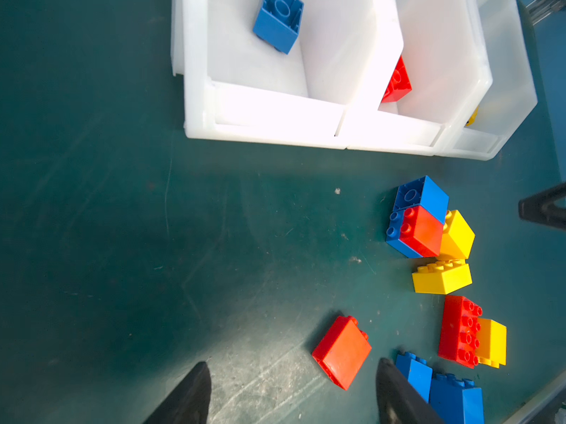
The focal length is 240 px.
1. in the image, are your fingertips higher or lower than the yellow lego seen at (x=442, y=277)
Lower
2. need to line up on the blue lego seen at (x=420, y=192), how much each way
12.8 cm to the right, 1.0 cm up
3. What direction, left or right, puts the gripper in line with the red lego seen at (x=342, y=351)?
Right
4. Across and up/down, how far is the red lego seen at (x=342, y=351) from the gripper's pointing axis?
3.9 cm to the right, 7.3 cm down
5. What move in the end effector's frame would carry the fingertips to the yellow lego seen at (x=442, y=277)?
14.1 cm to the right, 5.3 cm down, 11.5 cm forward
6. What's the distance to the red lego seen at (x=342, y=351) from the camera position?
Approx. 18.0 cm
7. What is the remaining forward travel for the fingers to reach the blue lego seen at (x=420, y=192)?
Approx. 15.8 cm
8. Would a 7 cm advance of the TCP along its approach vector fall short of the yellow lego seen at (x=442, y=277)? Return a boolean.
True
